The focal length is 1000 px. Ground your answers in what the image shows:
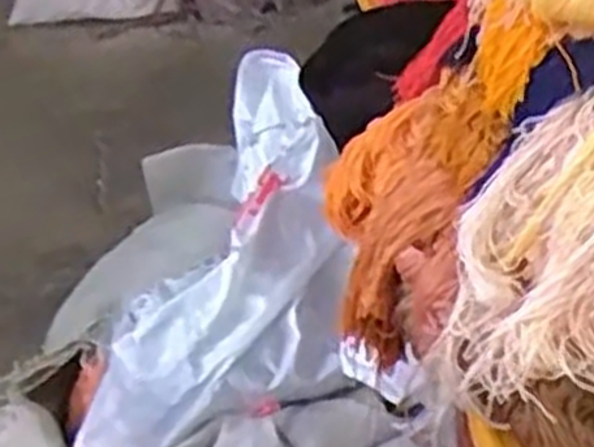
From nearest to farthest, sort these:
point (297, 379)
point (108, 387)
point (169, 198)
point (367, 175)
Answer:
point (367, 175) → point (297, 379) → point (108, 387) → point (169, 198)

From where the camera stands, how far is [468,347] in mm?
608

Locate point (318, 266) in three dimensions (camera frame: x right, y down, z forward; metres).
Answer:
(0.027, 0.050, 1.205)

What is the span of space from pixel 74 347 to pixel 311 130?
0.441 meters

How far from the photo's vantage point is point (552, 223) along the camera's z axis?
0.588 meters

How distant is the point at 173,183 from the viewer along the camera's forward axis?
176.4 cm

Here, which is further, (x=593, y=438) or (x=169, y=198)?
(x=169, y=198)

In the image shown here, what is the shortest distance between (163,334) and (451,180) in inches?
23.18

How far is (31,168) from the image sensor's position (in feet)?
6.181

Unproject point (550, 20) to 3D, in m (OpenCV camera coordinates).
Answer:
(0.150, -0.121, 0.577)

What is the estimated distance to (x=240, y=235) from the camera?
124.1cm

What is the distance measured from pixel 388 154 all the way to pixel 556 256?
219mm

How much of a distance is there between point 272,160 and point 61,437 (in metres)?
0.444

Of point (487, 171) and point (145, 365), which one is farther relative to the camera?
point (145, 365)

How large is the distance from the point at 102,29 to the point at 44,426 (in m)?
1.599

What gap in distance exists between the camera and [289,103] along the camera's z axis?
1376 mm

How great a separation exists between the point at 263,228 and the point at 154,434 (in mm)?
265

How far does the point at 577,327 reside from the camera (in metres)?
0.574

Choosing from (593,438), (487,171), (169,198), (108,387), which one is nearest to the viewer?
(593,438)

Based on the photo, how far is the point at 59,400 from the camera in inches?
58.12

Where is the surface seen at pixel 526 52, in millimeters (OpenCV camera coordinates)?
(140, -104, 598)

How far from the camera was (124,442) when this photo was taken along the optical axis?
4.037 ft

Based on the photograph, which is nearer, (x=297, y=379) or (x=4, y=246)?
(x=297, y=379)
